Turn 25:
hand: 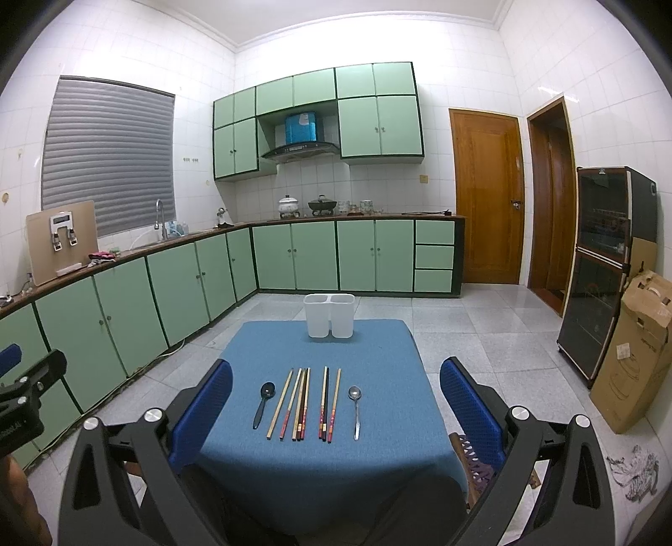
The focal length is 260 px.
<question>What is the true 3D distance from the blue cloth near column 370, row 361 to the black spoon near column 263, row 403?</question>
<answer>About 0.30 m</answer>
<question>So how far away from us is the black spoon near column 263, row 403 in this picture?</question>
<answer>About 0.51 m</answer>
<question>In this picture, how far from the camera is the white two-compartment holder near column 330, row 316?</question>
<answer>About 0.78 m</answer>
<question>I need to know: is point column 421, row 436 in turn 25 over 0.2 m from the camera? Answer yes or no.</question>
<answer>Yes</answer>
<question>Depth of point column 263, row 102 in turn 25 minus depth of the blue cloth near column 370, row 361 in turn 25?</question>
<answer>About 1.54 m</answer>
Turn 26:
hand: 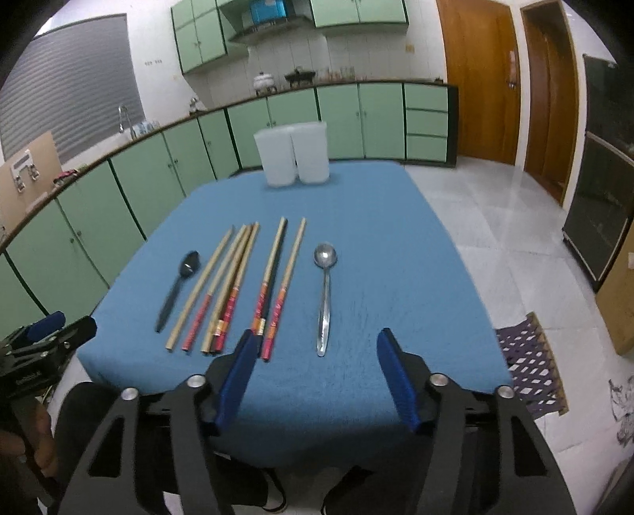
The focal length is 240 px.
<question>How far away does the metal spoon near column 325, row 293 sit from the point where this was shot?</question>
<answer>About 0.26 m</answer>
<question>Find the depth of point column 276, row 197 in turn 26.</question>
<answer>About 0.47 m</answer>
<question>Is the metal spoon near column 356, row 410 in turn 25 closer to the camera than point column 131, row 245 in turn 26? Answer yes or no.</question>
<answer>Yes</answer>
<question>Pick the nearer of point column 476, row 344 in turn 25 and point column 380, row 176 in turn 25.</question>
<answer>Point column 476, row 344 in turn 25</answer>
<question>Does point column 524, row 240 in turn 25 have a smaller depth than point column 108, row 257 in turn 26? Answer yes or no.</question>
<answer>No</answer>
